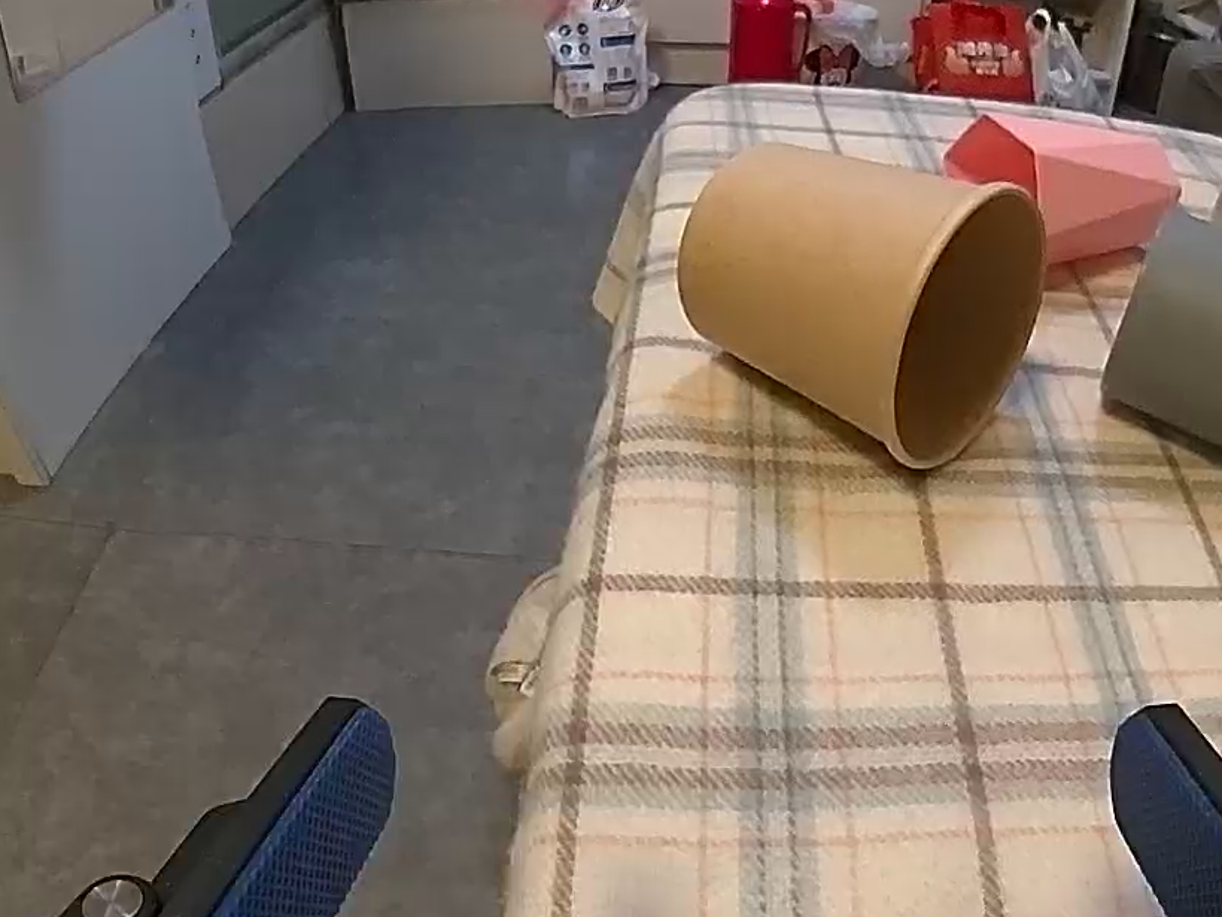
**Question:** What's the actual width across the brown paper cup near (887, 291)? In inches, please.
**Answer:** approx. 2.9 inches

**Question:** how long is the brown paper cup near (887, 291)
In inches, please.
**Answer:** approx. 4.7 inches

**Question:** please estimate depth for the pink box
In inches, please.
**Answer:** approx. 13.8 inches

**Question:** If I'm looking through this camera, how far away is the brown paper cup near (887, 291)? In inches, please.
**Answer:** approx. 9.2 inches

